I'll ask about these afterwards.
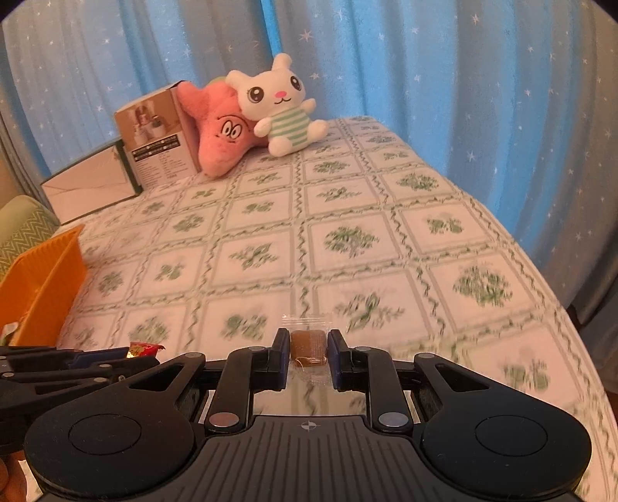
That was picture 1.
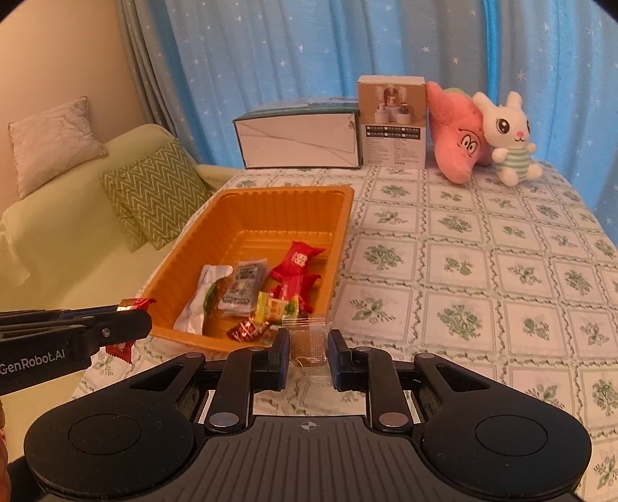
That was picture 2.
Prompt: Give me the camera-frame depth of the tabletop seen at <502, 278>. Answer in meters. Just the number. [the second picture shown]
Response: 0.313

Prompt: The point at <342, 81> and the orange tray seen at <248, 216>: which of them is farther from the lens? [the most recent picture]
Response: point at <342, 81>

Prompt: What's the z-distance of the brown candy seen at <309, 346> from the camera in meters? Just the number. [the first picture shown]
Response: 0.131

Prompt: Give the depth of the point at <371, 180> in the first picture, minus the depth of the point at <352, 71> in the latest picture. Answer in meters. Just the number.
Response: -0.400

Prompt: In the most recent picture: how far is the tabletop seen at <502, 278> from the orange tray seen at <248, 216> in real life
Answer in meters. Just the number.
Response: 0.387

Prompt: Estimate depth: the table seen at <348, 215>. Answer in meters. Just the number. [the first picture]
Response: 0.316

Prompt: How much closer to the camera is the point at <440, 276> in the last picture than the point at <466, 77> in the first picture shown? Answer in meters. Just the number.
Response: 0.178

